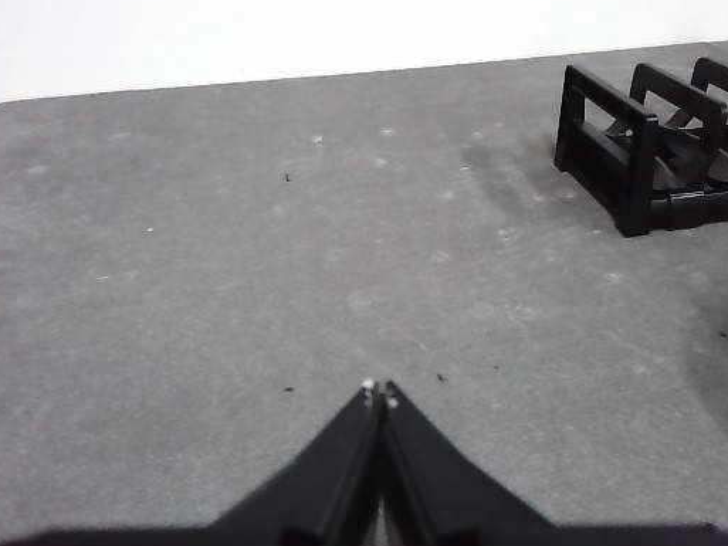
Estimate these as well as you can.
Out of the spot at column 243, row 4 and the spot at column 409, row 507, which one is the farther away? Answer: the spot at column 243, row 4
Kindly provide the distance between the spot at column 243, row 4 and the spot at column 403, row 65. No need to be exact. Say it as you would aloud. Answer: eight inches
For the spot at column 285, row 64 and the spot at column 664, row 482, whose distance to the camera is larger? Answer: the spot at column 285, row 64
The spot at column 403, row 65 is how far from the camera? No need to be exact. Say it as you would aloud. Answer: thirty inches
